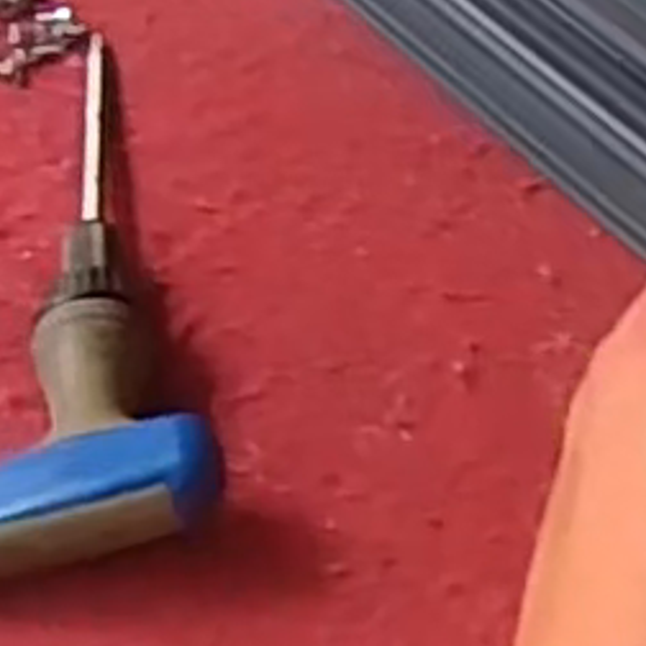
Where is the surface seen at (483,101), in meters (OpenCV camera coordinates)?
(0.050, -0.070, 0.509)

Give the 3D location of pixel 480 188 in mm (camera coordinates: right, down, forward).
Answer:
(47, -40, 485)

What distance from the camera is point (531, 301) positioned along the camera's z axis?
0.452 metres

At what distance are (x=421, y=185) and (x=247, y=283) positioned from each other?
63mm

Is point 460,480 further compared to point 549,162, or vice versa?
point 549,162

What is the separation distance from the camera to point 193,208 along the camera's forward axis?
18.92 inches

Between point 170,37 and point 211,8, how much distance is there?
0.020 m

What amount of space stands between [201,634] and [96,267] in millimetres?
112

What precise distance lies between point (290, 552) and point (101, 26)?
22.3 cm

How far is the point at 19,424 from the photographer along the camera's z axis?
434 mm

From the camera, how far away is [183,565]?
1.311 feet

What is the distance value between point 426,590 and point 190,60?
218 mm

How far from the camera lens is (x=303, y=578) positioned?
0.395m

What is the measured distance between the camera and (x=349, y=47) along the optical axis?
0.537 metres

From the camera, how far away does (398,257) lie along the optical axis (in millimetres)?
466

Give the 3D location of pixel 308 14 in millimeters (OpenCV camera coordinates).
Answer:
(-5, -104, 551)

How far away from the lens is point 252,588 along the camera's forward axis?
39.5 centimetres

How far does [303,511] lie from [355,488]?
0.57 inches

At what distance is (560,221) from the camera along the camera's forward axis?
0.473 metres

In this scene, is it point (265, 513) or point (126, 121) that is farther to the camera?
point (126, 121)
